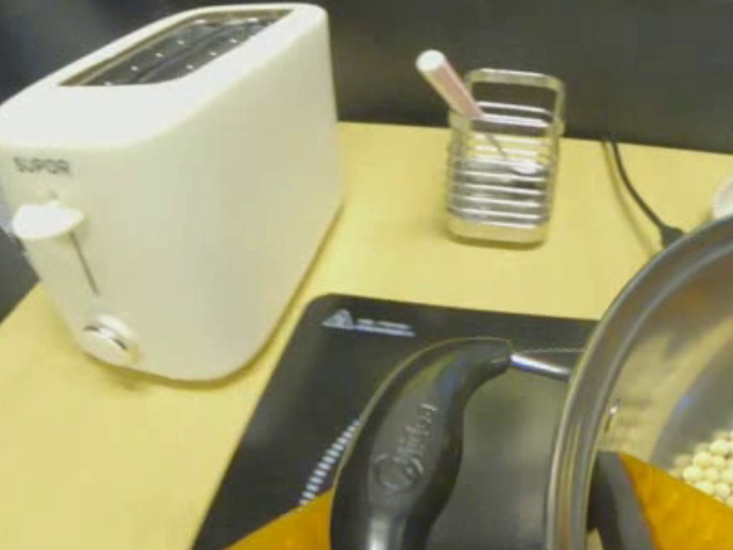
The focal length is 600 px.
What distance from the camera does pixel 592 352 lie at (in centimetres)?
13.9

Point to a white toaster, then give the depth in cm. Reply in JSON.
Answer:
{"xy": [180, 178], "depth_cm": 25.4}

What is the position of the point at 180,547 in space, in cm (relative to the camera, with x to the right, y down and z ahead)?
(-9.9, 15.4, 25.5)

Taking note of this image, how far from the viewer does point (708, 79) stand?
47.5 cm

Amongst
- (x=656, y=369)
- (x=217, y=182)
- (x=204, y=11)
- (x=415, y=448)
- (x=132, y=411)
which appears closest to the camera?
(x=415, y=448)

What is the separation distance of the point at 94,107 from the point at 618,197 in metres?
0.413

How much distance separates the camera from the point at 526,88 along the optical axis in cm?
42.1

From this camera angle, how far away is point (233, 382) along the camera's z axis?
34.1 centimetres

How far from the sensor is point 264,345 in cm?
36.2

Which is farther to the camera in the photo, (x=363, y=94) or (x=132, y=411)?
(x=363, y=94)

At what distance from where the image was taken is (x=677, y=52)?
18.33 inches

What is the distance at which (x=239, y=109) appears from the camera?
284mm

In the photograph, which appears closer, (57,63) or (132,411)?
(132,411)

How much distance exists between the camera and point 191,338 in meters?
0.308

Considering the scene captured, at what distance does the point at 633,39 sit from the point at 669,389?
1.446ft

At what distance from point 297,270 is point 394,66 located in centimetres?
28.0

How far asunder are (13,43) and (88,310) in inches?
20.81

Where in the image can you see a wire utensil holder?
(506, 178)

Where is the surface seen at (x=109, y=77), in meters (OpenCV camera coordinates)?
(-0.149, -0.117, 0.288)

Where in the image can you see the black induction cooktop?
(345, 352)
